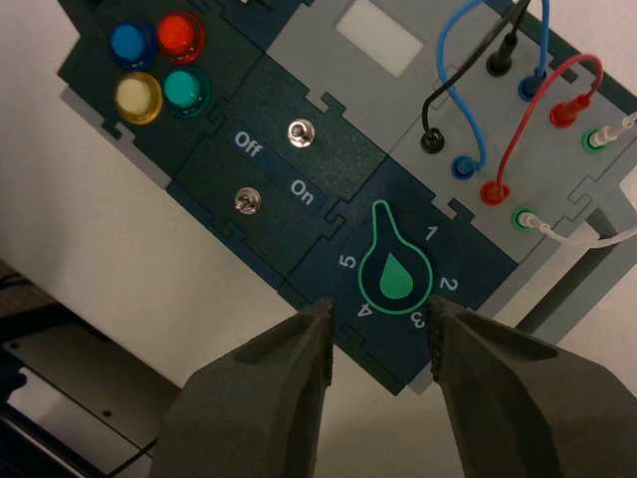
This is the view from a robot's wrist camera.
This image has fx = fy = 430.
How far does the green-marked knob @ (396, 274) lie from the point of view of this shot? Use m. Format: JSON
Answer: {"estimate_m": 0.231}
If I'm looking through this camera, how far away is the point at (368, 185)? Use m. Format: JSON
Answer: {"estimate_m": 0.252}
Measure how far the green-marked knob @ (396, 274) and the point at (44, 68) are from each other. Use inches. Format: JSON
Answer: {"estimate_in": 14.9}
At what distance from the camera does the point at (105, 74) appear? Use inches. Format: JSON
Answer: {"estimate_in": 11.4}
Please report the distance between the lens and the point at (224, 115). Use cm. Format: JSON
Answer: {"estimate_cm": 27.2}
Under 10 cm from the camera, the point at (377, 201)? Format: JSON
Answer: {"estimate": false}
